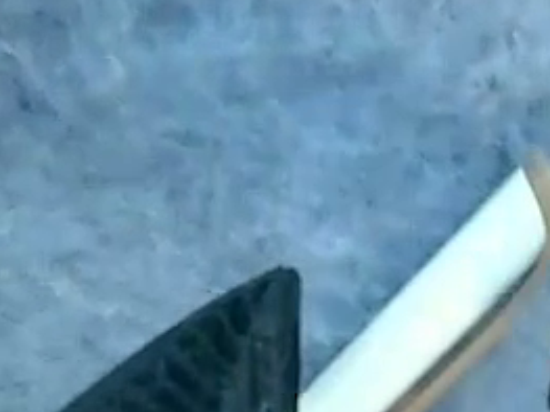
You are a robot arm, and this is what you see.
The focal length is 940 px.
The point at (488, 174) lies at roughly 141 millimetres from the camera.
From where the picture was taken, the point at (141, 371) is about 111 millimetres away.
The distance from the camera to the point at (239, 358) comes out to 115 millimetres.
Taking depth into account, the point at (488, 174) and the point at (130, 381) are 62 millimetres apart.
The photo places the point at (86, 341) at a depth of 165 millimetres.
The depth at the point at (268, 302) is 125 millimetres.
